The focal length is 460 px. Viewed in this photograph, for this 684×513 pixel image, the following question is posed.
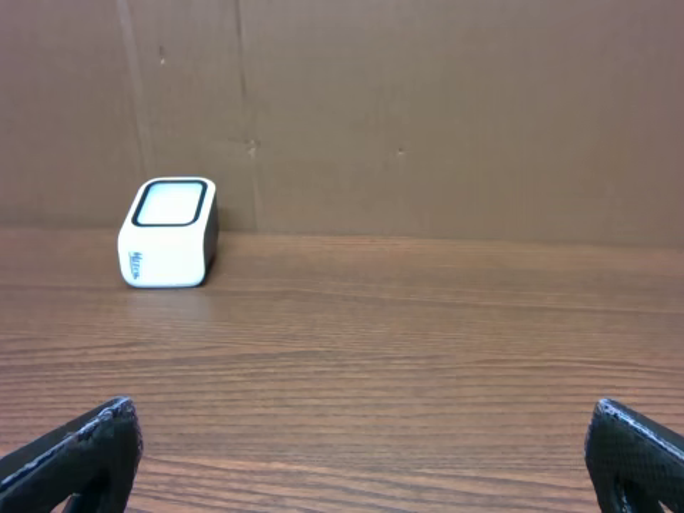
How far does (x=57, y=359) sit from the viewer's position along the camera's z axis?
0.40 metres

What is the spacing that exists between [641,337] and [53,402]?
50.3cm

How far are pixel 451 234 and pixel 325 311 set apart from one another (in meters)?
0.24

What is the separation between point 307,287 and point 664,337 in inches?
13.97

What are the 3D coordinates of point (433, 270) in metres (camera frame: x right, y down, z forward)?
(0.109, 0.016, 0.542)

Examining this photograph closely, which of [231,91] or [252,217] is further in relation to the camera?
[252,217]

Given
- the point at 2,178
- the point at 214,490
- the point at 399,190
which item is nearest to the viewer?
the point at 214,490

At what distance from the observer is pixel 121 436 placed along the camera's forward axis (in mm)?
90

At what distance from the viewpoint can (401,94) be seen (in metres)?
0.55

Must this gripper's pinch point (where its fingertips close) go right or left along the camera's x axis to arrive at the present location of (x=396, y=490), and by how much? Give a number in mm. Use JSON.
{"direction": "right", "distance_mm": 30}

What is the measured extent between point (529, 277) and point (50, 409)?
1.562 feet

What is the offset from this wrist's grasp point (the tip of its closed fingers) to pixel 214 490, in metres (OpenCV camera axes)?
(-0.082, 0.109, 0.191)

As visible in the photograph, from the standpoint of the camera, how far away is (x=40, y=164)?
0.64 metres

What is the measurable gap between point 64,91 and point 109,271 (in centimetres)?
24.5

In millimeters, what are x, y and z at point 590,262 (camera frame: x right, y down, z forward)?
(306, 8, 554)

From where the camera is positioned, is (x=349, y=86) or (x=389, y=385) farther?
(x=349, y=86)

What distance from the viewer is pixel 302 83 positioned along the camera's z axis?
0.56 metres

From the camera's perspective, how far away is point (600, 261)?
55.8 cm

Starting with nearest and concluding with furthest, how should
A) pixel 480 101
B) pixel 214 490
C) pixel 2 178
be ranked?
pixel 214 490 < pixel 480 101 < pixel 2 178

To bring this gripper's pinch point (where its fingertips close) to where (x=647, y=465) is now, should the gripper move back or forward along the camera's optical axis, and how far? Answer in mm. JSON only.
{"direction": "back", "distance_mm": 22}

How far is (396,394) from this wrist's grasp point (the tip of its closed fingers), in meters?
0.28

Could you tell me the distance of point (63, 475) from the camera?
0.07 metres

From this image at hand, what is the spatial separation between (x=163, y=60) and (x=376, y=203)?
0.32 metres

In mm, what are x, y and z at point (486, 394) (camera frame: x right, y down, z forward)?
(113, 107, 355)

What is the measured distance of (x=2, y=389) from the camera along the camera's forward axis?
370mm

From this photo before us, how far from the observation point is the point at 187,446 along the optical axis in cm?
31.7

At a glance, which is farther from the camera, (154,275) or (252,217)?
(252,217)
